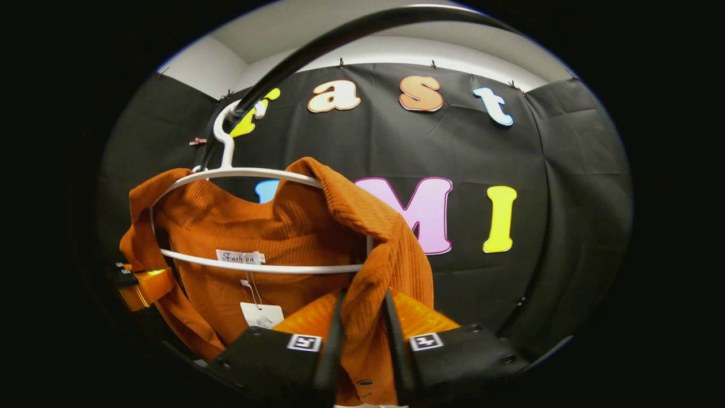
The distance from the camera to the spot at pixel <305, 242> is 15.6 cm.
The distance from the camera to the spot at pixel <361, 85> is 65.4 cm.
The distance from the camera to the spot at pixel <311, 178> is 14.2 cm.
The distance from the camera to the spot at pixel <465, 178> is 58.4 cm.
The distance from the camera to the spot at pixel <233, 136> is 66.2 cm.
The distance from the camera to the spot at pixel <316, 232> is 16.0 cm.
